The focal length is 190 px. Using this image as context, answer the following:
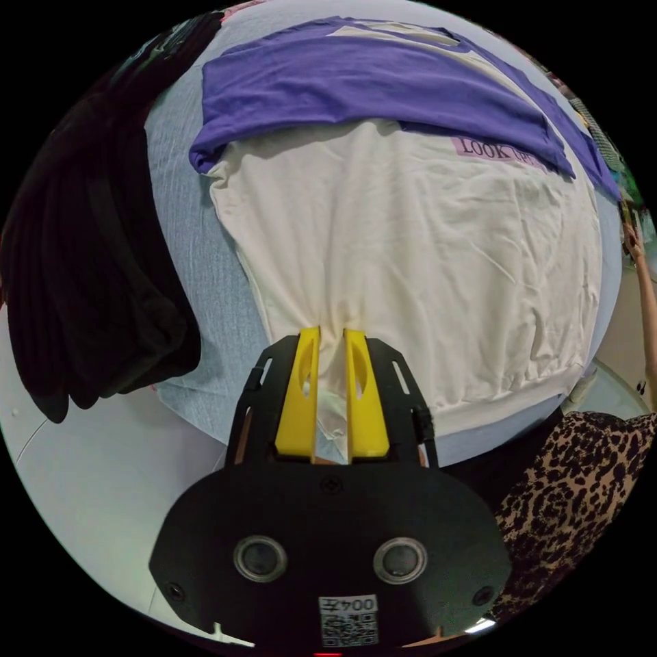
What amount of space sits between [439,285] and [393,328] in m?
0.059

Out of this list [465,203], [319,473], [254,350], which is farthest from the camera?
[254,350]

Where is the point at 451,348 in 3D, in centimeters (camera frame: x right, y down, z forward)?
(12.5, 1.5, 17.7)

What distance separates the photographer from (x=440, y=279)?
157 mm

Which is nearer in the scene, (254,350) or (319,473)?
(319,473)

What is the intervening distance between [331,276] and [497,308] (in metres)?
0.169

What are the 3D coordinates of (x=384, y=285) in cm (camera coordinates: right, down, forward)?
(4.7, -4.1, 16.0)

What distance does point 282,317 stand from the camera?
0.177 m

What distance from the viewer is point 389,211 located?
138mm

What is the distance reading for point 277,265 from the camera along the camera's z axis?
162mm

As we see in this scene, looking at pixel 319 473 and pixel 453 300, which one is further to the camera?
pixel 453 300

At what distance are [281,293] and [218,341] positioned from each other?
0.325ft

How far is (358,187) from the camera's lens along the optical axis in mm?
133

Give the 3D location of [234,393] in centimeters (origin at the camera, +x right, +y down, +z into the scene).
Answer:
(-12.4, 7.7, 22.5)

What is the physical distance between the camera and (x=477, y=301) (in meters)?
0.157

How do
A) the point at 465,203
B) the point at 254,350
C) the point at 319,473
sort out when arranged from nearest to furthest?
the point at 319,473
the point at 465,203
the point at 254,350

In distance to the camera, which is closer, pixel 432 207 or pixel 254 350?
pixel 432 207

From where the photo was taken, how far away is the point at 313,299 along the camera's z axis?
17.0 centimetres

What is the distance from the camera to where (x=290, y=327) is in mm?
179

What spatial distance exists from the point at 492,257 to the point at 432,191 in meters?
0.083

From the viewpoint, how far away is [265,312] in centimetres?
17.6

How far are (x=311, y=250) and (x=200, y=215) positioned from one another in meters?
0.129
